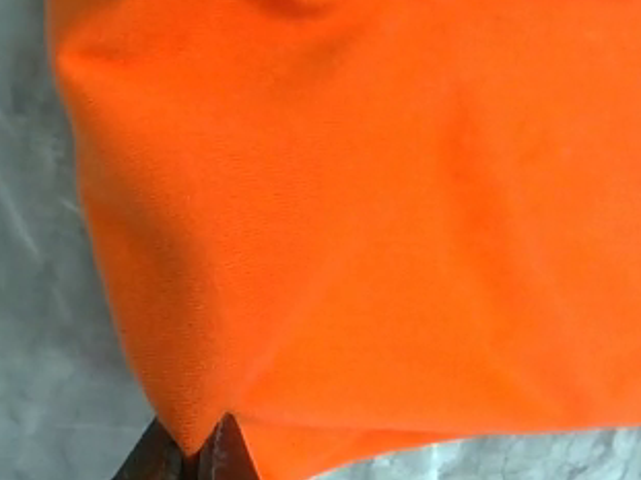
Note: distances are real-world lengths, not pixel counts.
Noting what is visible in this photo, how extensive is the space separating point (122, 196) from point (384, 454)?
4.52 inches

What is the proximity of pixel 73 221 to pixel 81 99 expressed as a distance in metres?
0.035

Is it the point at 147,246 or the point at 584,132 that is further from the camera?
the point at 584,132

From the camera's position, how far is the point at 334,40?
7.28 inches

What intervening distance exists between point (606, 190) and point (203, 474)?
0.160 m

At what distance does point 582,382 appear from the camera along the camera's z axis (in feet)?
0.781

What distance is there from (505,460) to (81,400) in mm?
131

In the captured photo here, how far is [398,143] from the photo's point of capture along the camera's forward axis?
0.197 m

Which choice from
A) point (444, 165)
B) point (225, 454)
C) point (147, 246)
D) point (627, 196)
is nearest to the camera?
point (225, 454)

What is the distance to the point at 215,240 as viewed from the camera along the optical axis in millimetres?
165

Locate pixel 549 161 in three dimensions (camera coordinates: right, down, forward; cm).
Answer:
(5.8, -1.9, 22.0)

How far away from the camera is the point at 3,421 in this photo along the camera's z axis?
187 mm

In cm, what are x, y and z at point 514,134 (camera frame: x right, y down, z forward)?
(4.8, -2.6, 21.3)

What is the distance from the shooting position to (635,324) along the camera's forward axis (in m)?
0.244

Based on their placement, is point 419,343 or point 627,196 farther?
point 627,196

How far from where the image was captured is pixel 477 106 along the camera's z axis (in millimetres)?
206

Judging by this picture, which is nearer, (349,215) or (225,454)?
(225,454)

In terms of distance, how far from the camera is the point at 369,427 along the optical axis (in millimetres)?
211

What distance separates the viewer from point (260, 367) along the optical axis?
178mm

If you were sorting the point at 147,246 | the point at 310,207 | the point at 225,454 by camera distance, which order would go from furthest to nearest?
the point at 310,207, the point at 147,246, the point at 225,454

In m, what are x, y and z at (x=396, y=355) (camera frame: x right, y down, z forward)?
(0.019, 0.029, 0.206)

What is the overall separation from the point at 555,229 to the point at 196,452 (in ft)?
0.454
